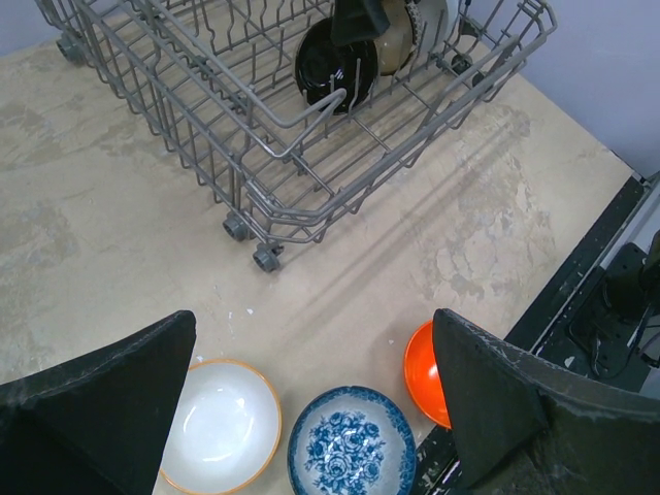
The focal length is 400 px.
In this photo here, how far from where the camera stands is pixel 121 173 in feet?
1.584

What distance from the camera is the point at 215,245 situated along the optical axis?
471 mm

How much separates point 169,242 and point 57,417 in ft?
1.358

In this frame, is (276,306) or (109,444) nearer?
(109,444)

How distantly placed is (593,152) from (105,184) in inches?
28.98

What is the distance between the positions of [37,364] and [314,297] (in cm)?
28.4

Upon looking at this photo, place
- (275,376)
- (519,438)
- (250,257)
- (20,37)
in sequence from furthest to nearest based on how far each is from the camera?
(20,37) → (250,257) → (275,376) → (519,438)

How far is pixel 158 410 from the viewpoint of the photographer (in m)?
0.116

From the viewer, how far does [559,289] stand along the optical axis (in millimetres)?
543

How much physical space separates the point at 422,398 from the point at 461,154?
368mm

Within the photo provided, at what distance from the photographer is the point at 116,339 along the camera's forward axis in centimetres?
40.9

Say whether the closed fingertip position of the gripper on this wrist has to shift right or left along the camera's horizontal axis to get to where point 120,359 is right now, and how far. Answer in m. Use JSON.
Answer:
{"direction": "left", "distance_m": 0.043}

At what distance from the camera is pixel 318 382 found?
0.433 metres

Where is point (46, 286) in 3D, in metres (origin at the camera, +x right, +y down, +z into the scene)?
(-0.303, 0.037, 0.417)

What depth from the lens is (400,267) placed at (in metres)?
0.507

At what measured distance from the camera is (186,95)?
0.534 meters

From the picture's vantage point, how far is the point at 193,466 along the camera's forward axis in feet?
1.183

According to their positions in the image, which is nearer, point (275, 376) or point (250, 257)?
point (275, 376)

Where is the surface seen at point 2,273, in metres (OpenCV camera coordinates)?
(-0.347, 0.024, 0.413)

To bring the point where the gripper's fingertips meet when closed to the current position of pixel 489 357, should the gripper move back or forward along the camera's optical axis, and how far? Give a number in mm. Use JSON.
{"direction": "back", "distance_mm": 52}

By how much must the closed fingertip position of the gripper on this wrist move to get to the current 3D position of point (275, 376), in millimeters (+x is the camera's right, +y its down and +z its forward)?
(-55, 109, 278)

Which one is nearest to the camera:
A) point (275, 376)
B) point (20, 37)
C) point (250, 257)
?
point (275, 376)

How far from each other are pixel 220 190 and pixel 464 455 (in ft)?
1.281

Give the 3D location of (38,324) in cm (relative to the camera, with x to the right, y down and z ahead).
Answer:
(-30.0, 7.4, 40.1)

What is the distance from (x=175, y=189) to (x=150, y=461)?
426mm

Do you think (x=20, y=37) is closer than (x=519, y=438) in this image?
No

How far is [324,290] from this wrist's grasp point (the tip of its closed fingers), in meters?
0.328
